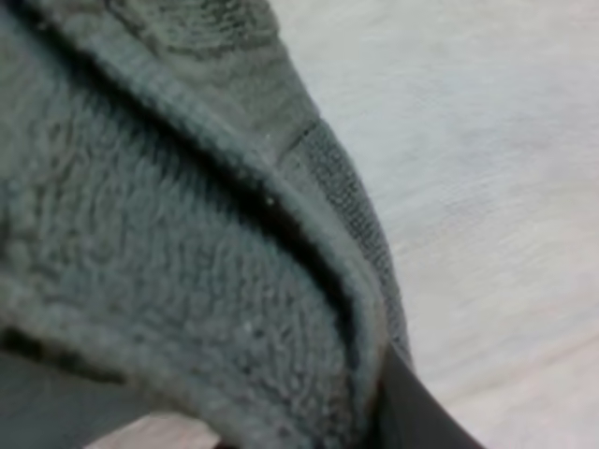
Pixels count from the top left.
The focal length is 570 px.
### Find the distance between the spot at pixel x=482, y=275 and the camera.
0.339m

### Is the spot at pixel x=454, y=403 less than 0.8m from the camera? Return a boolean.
true

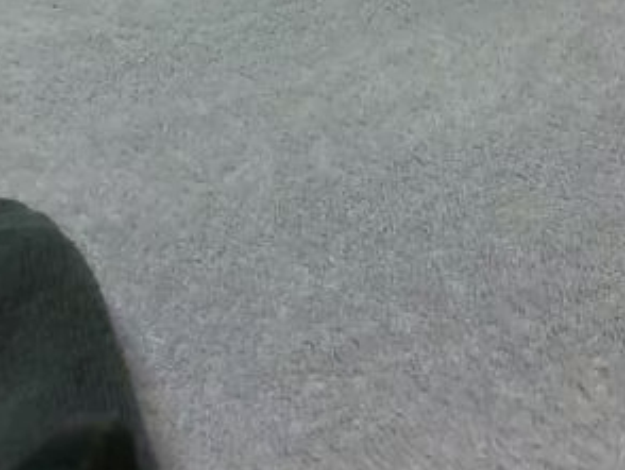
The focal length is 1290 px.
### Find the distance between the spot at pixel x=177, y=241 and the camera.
0.442m

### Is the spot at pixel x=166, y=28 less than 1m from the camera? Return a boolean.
true

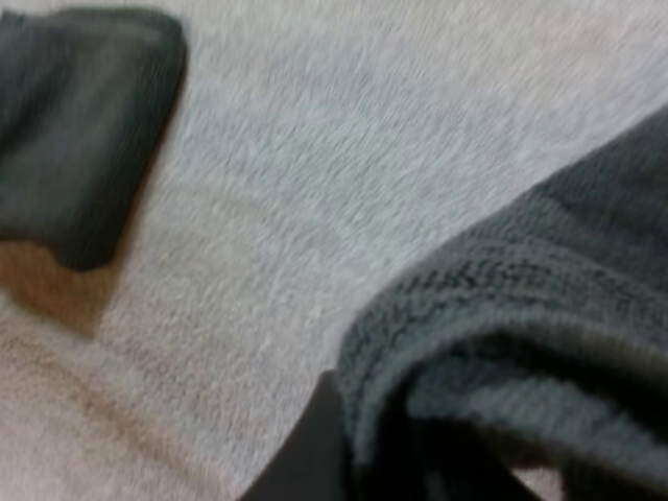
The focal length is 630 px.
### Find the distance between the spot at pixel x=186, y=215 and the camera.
0.347m

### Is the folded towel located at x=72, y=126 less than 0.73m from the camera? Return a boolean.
true

